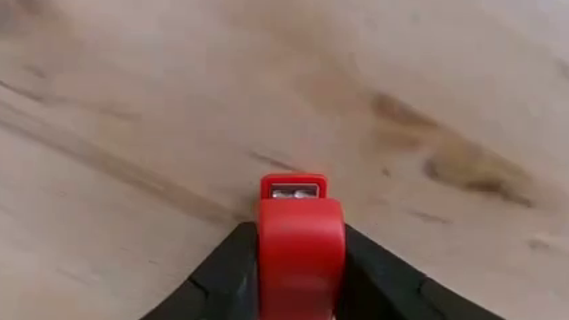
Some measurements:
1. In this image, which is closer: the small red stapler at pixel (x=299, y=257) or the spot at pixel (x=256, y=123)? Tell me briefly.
Should be the small red stapler at pixel (x=299, y=257).
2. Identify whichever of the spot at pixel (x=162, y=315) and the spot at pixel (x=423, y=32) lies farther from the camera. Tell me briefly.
The spot at pixel (x=423, y=32) is the more distant one.
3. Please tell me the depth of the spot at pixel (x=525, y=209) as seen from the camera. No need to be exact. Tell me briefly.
4 in from the camera.
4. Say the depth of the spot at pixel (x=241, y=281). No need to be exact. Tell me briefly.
That's 3 in.
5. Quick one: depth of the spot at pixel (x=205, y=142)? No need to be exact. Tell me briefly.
Estimated at 4 in.
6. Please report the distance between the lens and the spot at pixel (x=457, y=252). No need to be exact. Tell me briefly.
The camera is 5 in from the spot at pixel (x=457, y=252).
